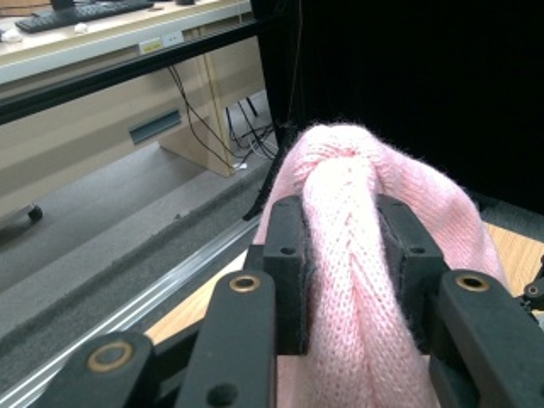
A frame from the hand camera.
> Given 0.03 meters, is the point at x=138, y=378 nearer the camera than that?
nope
> Is the point at x=75, y=232 or the point at x=517, y=118 the nearer one? Reply in plain English.
It's the point at x=517, y=118.
> How far is the point at x=242, y=187 to the point at x=126, y=262? Use metres. Reply in plain English.
0.566 meters or so.
> camera to the point at x=119, y=60 distance pls
Use metres. Reply in plain English.
That's 1.195 meters.
> What distance separates the point at x=126, y=262 from the camera? Use metres. Reply in plain English.
About 1.371 meters from the camera.
> need distance the point at x=119, y=60 to the point at x=138, y=378
Use metres. Reply in plain English.
Approximately 1.317 meters.
> What's the range from the camera to the point at x=425, y=323? Use metres. Reply in plain English.
The camera is 0.077 meters from the point at x=425, y=323.
